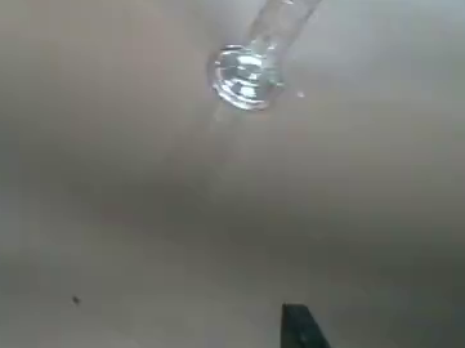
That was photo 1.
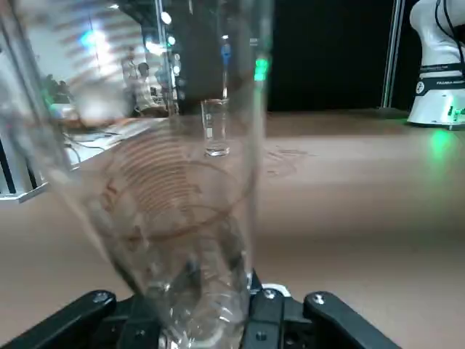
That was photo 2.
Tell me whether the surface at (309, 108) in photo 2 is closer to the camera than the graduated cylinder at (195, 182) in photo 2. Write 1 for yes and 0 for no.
0
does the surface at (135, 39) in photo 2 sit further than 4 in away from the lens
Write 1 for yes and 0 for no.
1
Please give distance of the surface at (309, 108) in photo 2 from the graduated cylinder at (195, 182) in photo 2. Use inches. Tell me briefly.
61.4 in or so.
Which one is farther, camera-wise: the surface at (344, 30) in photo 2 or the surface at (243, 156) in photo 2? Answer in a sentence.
The surface at (344, 30) in photo 2, it's more distant.
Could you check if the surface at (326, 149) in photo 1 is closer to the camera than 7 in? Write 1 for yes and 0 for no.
0
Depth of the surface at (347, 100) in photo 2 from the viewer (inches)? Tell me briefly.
Estimated at 61.5 in.
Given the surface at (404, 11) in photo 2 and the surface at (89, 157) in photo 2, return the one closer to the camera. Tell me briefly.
Going with the surface at (89, 157) in photo 2.
